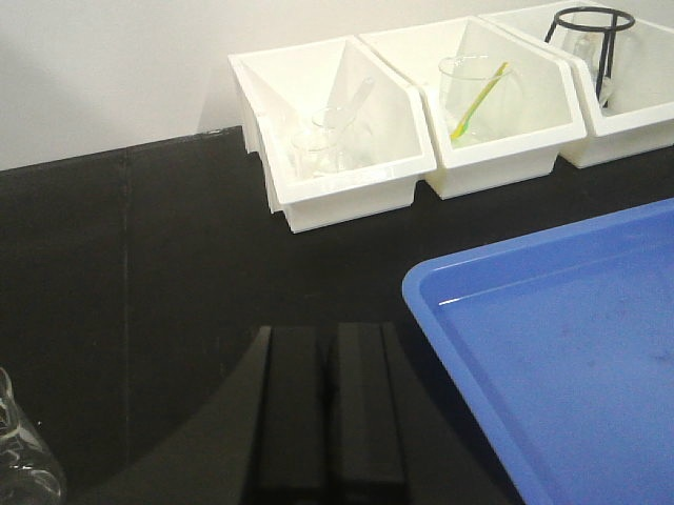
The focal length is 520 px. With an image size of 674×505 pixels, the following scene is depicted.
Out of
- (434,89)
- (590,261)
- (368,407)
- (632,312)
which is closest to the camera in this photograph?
(368,407)

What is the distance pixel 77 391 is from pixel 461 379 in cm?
27.5

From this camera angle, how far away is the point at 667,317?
39.8cm

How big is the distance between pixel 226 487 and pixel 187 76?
0.65 metres

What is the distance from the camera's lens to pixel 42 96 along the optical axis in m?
0.62

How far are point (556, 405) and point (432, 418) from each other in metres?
0.31

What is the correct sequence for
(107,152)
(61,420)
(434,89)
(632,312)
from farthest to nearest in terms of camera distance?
1. (107,152)
2. (434,89)
3. (632,312)
4. (61,420)

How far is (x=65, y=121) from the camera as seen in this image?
0.65 meters

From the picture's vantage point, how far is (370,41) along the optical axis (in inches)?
24.63

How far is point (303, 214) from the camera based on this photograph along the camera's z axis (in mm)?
497

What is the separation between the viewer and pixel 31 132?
25.23 inches

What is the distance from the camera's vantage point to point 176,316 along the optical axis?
1.439ft

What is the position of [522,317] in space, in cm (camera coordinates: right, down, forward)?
(15.5, 6.6, 40.8)

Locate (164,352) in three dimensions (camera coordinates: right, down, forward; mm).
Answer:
(-124, 94, 408)

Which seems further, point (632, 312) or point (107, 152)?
point (107, 152)

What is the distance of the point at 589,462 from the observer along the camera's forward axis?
31.5 centimetres

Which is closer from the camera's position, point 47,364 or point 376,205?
point 47,364

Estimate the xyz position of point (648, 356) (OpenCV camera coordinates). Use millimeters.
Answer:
(230, 88, 372)

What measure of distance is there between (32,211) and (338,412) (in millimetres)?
593

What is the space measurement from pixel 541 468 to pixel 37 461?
0.944ft

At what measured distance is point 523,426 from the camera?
0.34 metres

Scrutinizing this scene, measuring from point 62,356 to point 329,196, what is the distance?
0.26 meters

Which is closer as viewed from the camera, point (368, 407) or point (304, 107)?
point (368, 407)
